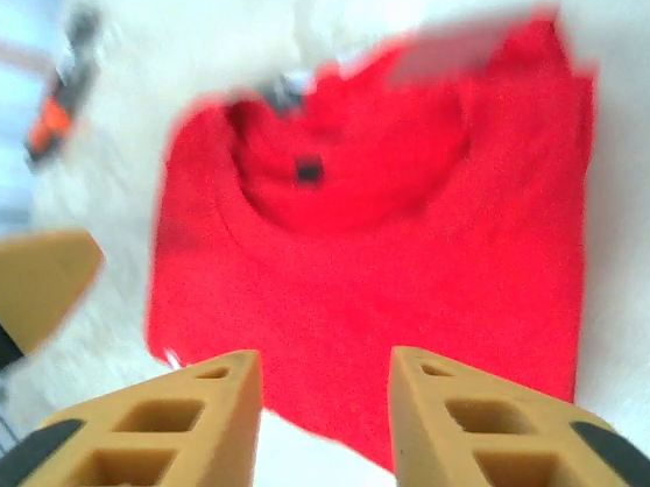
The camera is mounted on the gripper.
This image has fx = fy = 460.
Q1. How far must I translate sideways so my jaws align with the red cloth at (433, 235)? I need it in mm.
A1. My estimate is 39 millimetres right.

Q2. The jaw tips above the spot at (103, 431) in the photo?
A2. Yes.

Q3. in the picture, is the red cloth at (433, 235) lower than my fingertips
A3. No.

